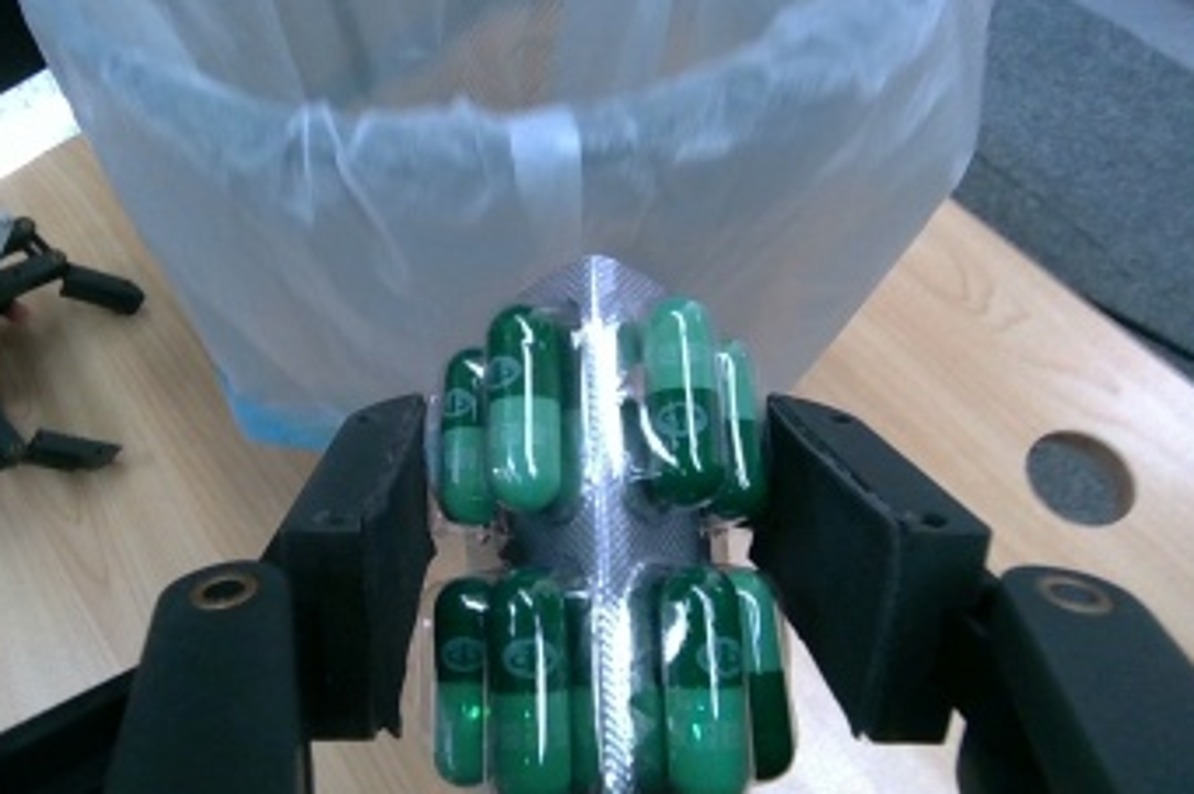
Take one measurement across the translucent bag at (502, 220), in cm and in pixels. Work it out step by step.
Real span ≈ 17.9 cm
Endpoints: (131, 220), (929, 220)
Apparent span = 929 − 131 = 798 px
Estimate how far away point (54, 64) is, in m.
0.15
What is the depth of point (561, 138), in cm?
12.6
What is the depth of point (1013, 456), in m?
0.37
